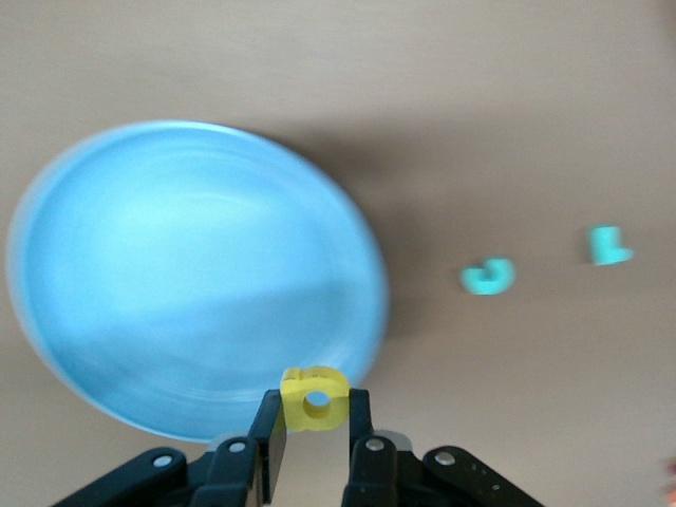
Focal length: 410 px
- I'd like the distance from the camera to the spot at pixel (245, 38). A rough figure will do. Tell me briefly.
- The camera is 20cm from the spot at pixel (245, 38).
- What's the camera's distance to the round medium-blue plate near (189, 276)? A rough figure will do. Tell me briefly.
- The camera is 24cm from the round medium-blue plate near (189, 276).
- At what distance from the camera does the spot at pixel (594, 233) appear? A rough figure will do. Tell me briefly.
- 24cm.
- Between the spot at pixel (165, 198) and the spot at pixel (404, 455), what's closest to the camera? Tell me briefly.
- the spot at pixel (404, 455)
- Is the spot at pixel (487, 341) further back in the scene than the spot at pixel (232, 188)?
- yep
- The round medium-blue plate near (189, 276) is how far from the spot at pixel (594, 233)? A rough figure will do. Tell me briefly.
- 24cm or so.
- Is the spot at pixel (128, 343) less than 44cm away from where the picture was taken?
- yep
